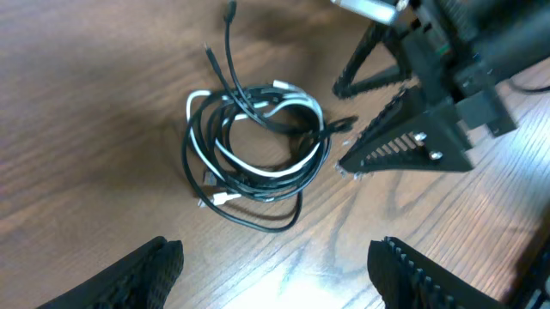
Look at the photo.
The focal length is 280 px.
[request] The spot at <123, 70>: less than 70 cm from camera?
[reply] Yes
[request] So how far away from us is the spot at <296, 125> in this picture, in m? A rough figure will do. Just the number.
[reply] 0.32
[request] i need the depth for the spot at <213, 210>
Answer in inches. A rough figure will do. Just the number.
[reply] 11
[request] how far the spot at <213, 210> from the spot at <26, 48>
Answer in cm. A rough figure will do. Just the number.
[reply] 26
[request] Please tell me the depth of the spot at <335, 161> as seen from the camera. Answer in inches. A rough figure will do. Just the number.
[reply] 13
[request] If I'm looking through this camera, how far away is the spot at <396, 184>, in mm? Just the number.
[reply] 326
